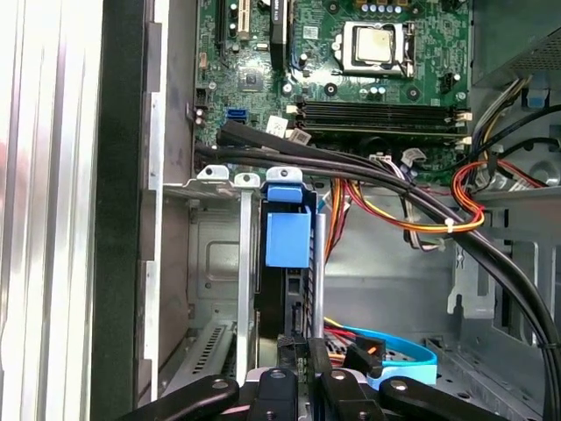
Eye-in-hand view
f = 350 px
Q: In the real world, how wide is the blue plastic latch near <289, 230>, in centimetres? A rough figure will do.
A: 2 centimeters
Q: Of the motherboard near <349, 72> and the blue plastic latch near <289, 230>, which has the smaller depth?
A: the blue plastic latch
